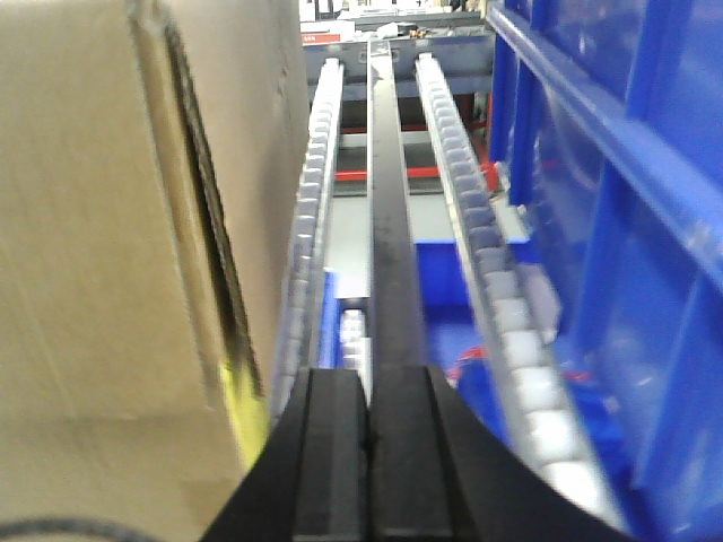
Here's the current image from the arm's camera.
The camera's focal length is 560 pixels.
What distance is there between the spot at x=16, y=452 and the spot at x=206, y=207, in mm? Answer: roughly 102 mm
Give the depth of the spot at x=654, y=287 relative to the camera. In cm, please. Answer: roughly 25.9 cm
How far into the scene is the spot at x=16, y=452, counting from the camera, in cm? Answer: roughly 17.3 cm
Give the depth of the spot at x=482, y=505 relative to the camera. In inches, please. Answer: roughly 2.5 in
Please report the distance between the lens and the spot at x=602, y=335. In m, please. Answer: roughly 0.328 m
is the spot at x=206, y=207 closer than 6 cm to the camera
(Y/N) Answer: N
